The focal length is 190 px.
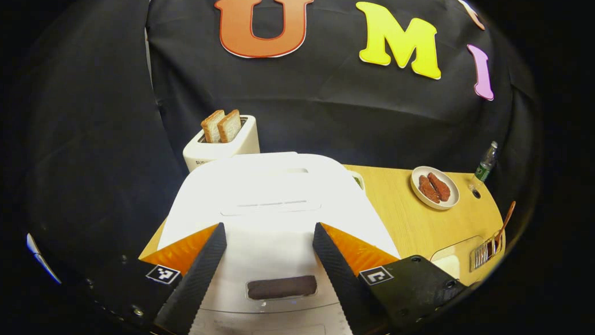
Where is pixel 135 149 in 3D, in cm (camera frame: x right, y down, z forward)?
(-54.4, -5.8, 43.7)

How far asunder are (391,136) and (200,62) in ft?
2.31

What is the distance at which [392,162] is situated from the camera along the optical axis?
677 millimetres

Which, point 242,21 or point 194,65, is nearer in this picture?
point 242,21

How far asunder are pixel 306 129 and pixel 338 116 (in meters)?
0.12

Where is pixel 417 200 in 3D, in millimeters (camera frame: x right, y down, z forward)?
(402, 131, 510)

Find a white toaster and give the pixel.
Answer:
(220,148)

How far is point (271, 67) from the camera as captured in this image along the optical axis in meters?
0.46

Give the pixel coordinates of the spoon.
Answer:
(505, 222)

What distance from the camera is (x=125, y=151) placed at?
397 millimetres

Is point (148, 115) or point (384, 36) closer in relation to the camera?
point (384, 36)

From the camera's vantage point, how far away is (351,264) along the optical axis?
8.9cm

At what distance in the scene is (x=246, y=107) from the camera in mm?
528

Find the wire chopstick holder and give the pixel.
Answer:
(484, 254)

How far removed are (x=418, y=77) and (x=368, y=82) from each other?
21.3 cm

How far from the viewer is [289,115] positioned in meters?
0.55

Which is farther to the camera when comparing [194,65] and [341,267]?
[194,65]

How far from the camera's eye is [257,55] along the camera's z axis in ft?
1.41

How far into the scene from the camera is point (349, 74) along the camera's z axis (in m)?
0.48

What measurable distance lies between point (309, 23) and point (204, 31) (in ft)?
1.05

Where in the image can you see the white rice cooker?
(278, 198)
